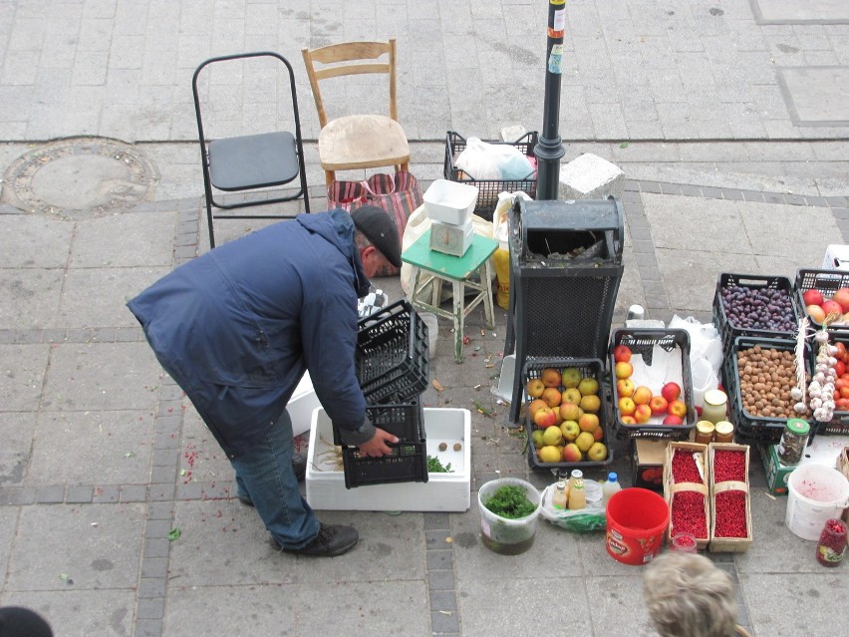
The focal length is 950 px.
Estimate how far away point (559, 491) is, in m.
4.809
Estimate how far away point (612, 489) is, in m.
4.766
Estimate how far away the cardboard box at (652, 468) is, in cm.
494.9
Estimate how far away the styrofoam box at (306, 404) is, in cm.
524.6
